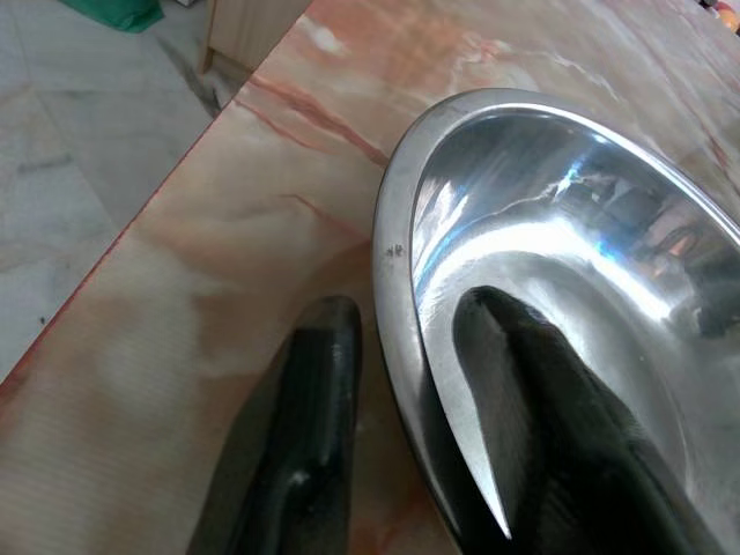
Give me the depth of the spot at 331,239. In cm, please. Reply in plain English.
14.6 cm from the camera.

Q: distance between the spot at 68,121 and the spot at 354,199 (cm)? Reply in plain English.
About 104.6 cm.

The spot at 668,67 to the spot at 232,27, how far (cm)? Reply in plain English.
Somewhere around 93.5 cm.

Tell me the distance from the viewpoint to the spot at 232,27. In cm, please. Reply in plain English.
104.6 cm.

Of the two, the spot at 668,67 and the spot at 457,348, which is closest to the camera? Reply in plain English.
Pretty sure it's the spot at 457,348.

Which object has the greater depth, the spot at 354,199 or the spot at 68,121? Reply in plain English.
That's the spot at 68,121.

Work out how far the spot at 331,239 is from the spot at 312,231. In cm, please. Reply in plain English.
I get 0.6 cm.

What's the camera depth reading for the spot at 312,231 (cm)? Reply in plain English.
Estimated at 14.4 cm.

